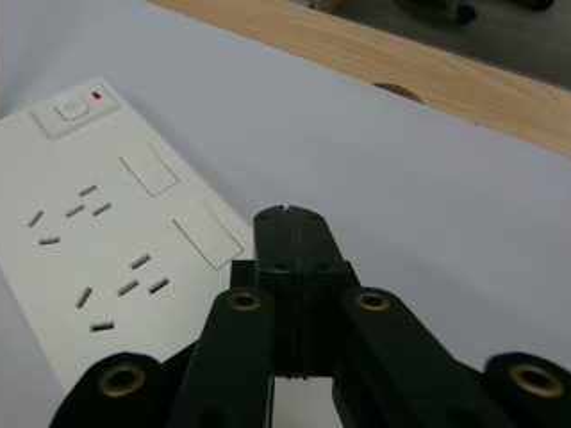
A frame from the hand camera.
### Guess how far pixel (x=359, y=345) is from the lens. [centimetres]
Roughly 6.5 centimetres.

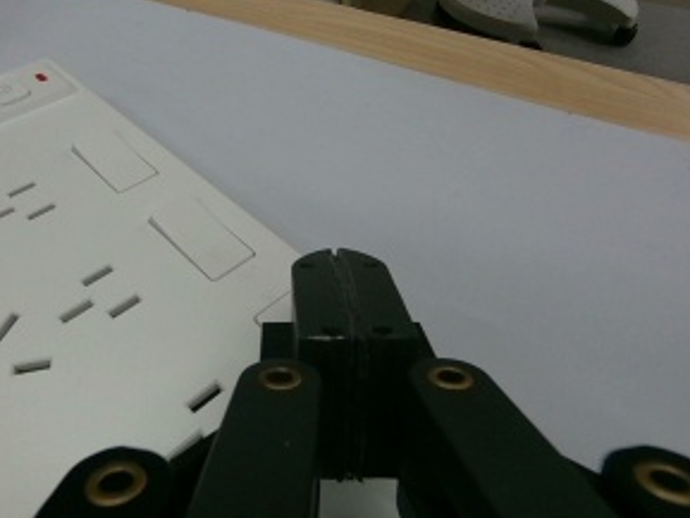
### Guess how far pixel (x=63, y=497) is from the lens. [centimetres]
Roughly 5.3 centimetres.

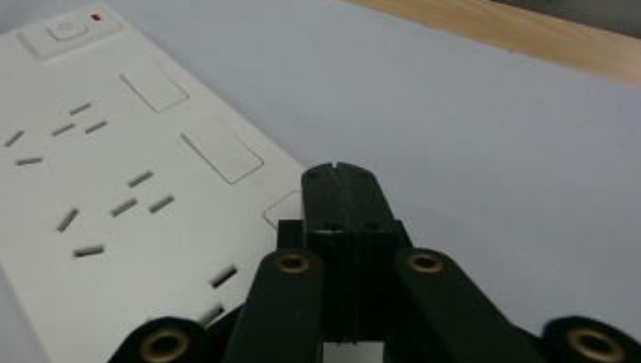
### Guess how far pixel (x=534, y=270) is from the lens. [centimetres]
Roughly 14.1 centimetres.

